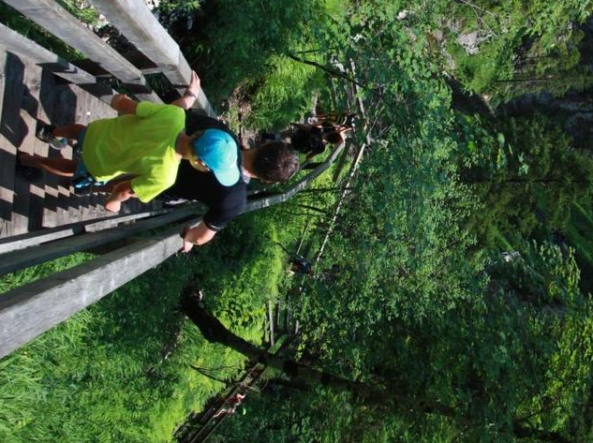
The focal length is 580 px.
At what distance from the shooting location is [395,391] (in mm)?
9294

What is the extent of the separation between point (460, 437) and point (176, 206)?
544 centimetres

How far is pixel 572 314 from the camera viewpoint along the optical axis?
30.9 ft

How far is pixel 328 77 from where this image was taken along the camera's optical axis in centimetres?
865

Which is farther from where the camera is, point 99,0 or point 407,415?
point 407,415

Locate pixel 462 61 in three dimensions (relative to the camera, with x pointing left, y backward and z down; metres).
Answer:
(-4.90, -16.73, -4.73)

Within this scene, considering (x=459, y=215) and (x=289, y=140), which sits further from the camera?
(x=459, y=215)

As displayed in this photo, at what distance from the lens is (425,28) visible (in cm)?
834

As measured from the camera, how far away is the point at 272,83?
319 inches

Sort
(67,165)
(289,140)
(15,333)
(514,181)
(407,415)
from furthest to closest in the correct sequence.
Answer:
(514,181)
(407,415)
(289,140)
(67,165)
(15,333)

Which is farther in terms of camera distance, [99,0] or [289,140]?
[289,140]

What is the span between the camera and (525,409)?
8.72 m

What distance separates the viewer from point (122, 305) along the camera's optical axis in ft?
26.1

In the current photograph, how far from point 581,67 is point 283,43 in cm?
1984

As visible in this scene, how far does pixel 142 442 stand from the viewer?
9.40 m

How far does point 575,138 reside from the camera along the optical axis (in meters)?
24.6

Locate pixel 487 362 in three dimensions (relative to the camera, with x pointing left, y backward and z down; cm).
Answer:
(-272, -841, 199)

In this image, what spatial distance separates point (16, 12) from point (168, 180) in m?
2.20

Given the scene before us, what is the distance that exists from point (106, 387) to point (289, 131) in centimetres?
411

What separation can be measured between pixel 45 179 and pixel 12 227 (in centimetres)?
49

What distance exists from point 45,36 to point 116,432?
5.63m

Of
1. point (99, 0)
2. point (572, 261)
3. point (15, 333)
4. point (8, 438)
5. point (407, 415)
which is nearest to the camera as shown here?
point (15, 333)

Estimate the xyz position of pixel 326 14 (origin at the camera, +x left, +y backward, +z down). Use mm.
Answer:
(-411, -7773, -2837)
